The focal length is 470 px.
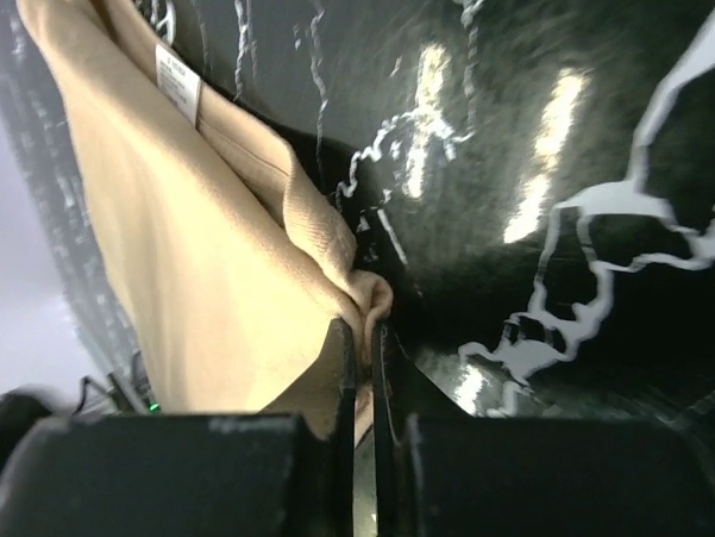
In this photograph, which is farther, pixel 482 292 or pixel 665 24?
pixel 482 292

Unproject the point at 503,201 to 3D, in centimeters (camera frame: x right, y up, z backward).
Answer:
(3.3, 1.5, -10.3)

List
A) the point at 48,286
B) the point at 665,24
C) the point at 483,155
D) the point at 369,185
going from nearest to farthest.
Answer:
the point at 665,24 → the point at 483,155 → the point at 369,185 → the point at 48,286

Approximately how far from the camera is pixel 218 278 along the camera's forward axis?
0.20m

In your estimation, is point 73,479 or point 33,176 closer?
point 73,479

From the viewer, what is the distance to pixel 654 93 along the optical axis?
0.07 metres

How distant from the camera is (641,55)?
7.4cm

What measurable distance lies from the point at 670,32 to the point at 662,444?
2.66 inches

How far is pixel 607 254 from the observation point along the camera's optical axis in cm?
9.0

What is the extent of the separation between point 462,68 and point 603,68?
0.03m

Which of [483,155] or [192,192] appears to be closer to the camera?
[483,155]

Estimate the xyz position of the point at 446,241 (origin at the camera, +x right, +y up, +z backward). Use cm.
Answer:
(2.3, 0.7, -12.0)

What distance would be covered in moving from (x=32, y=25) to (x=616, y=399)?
0.908 ft

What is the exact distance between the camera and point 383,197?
5.19 inches

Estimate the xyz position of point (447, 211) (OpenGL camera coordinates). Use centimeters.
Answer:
(2.3, 1.4, -11.6)

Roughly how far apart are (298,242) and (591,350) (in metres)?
0.09

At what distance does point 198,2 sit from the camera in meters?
0.17

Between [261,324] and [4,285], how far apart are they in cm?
77.3

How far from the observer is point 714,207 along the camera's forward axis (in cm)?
7.4

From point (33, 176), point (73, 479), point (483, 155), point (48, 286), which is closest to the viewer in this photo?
point (73, 479)

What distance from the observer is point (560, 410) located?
112mm

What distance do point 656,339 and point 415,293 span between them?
6.4 cm

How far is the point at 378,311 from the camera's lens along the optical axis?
13.9 cm
